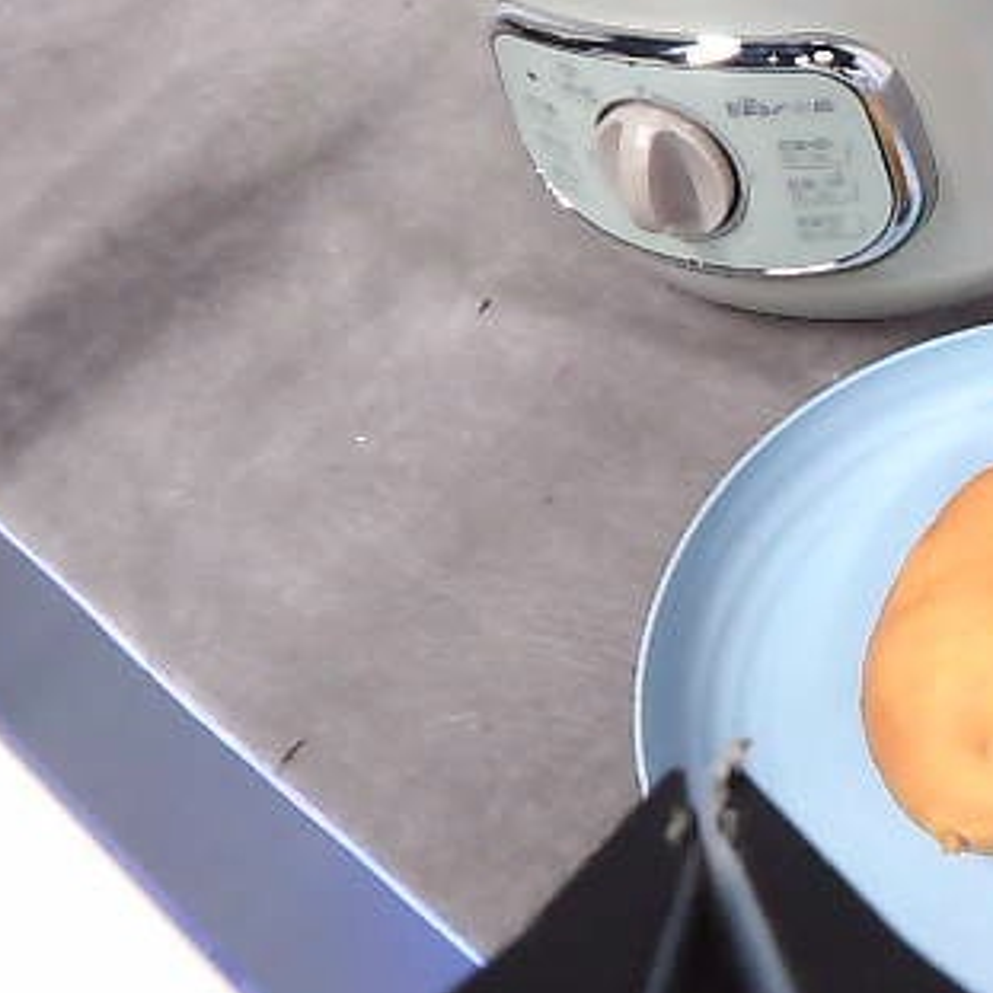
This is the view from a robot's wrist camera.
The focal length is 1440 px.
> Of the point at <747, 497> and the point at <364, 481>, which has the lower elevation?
point at <364, 481>
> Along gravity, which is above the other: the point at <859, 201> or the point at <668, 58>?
point at <668, 58>
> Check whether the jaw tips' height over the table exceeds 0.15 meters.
yes
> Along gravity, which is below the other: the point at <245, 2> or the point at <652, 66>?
point at <245, 2>
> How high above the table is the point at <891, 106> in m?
0.098
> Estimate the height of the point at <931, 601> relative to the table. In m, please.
0.058
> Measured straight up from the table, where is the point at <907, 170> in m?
0.080
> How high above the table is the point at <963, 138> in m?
0.080
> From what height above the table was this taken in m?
0.328
